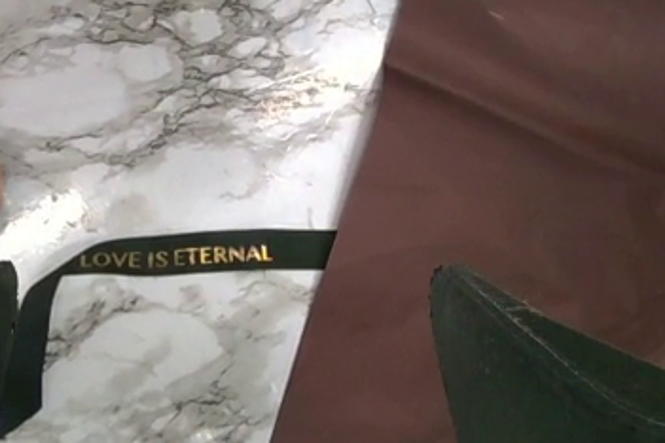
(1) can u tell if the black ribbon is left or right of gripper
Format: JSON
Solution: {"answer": "left"}
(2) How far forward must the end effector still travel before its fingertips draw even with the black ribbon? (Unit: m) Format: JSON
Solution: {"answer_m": 0.178}
